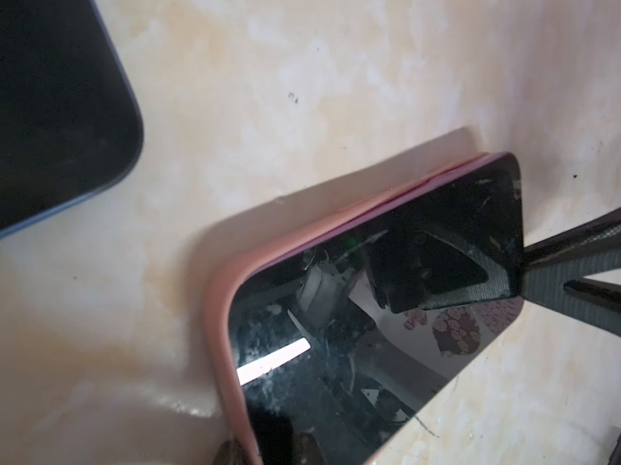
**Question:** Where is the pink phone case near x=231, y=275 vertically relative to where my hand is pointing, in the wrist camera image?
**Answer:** Up by 4.4 centimetres

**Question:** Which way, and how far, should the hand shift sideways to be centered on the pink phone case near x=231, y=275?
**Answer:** Left by 0.7 centimetres

